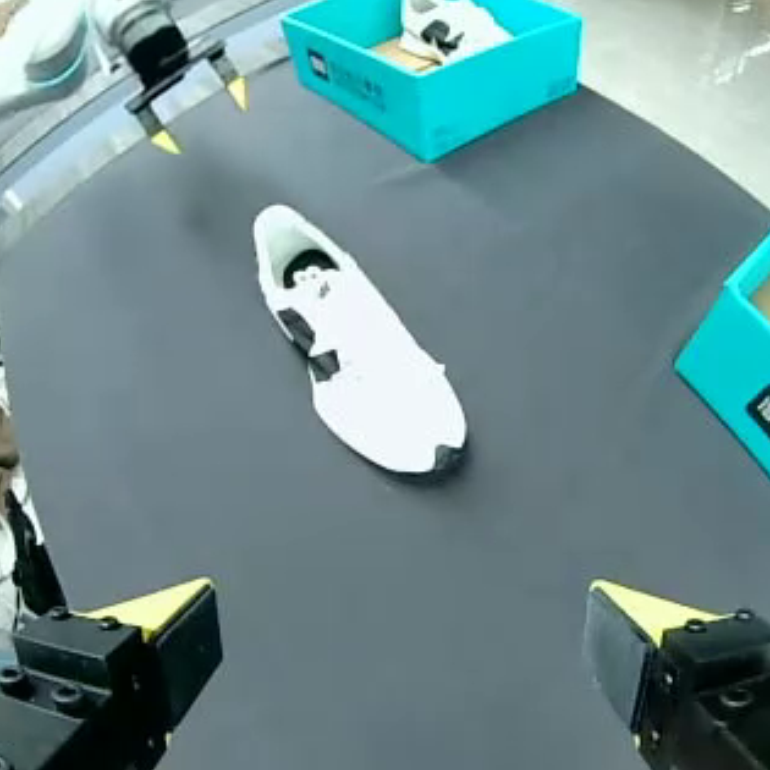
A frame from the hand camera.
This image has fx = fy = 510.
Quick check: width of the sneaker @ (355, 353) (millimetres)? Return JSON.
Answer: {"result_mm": 96}
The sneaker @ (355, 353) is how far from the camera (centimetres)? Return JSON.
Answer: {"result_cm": 44.4}
